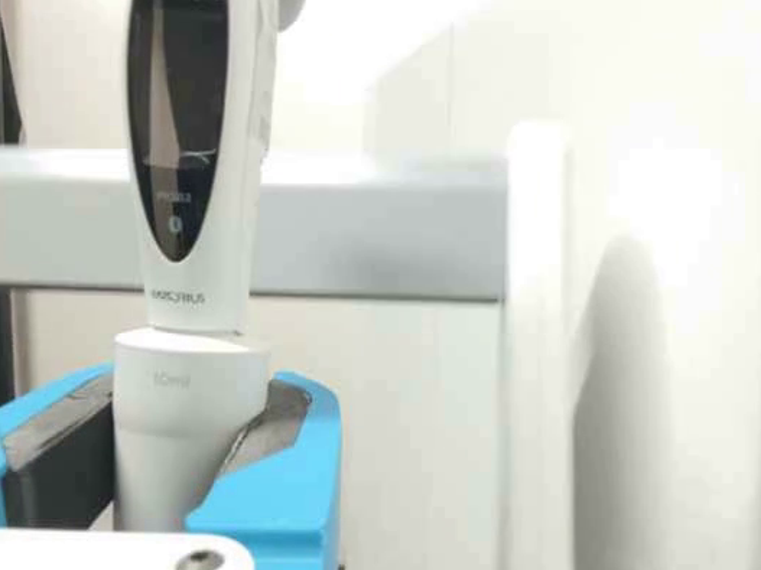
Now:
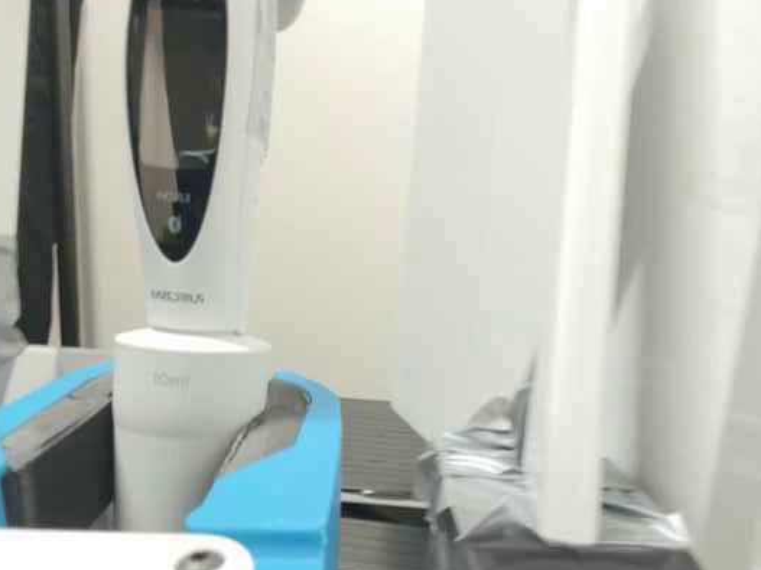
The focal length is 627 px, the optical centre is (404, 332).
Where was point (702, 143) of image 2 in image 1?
[662, 510]
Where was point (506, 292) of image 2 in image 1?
[456, 565]
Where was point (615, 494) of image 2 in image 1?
out of view
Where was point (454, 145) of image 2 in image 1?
[396, 362]
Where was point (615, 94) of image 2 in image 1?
[556, 501]
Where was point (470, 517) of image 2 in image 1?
out of view
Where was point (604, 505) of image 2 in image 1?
out of view
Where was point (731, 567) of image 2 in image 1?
out of view
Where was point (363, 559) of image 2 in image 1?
out of view
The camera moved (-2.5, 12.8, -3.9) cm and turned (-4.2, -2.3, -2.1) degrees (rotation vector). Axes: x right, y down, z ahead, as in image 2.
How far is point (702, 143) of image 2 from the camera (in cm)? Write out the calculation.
In image 1: (662, 510)
Lens distortion: small
Without the rotation = (662, 510) rotated by (4.2, 2.3, 2.1) degrees = (681, 474)
Disparity in y = 474 - 143 = 331 px
Pixels from centre = 474 - 332 = 142 px
Depth = (focal length * move down - pixels from centre * move ahead) / disparity = (627 * 12.8 - 142 * (-3.9)) / 331 = (8025.6 - (-553.8)) / 331 = 8579.4 / 331 = 25.9 cm
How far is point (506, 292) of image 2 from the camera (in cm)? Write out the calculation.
In image 1: (456, 565)
Lens distortion: small
Without the rotation = (456, 565) rotated by (4.2, 2.3, 2.1) degrees = (472, 517)
Disparity in y = 517 - 292 = 225 px
Pixels from centre = 517 - 332 = 185 px
Depth = (focal length * move down - pixels from centre * move ahead) / disparity = (627 * 12.8 - 185 * (-3.9)) / 225 = (8025.6 - (-721.5)) / 225 = 8747.1 / 225 = 38.9 cm
